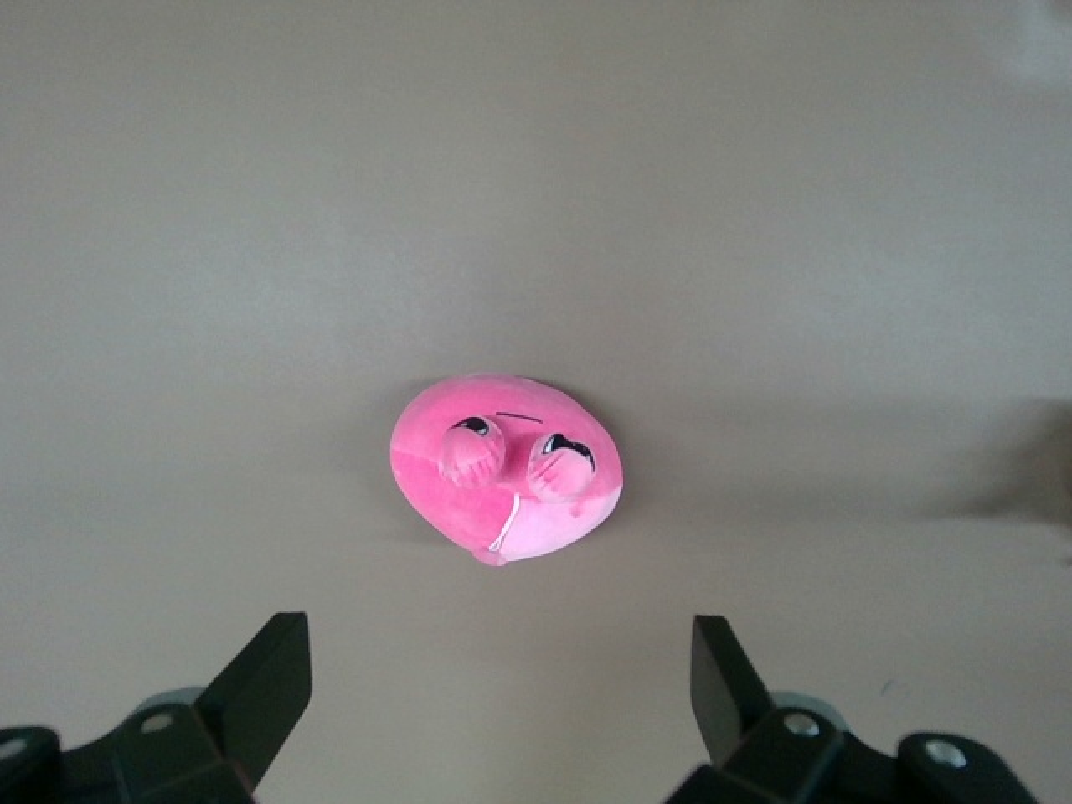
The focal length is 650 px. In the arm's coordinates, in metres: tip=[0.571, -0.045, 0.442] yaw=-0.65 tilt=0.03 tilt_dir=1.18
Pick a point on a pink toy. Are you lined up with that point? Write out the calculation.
Pink toy: at (499, 459)
Going straight down, the gripper lands at: (529, 475)
Gap right in the picture ≈ -0.020 m
Gap up in the picture ≈ 0.011 m
Picture right, in the arm's axes = (cos(yaw), sin(yaw)) = (cos(-0.65), sin(-0.65)) = (0.796, -0.605)
Picture up, in the arm's axes = (-sin(yaw), cos(yaw)) = (0.605, 0.796)
Move = gap right · picture right + gap up · picture up = -0.020 · (0.796, -0.605) + 0.011 · (0.605, 0.796) = (-0.009, 0.021) m
New position = tip + move = (0.571, -0.045) + (-0.009, 0.021) = (0.562, -0.024) m
Length of the move = √((-0.009)² + 0.021²) = 0.023 m
Lined up (within 0.02 m)? 0.023 ≥ 0.02, so no
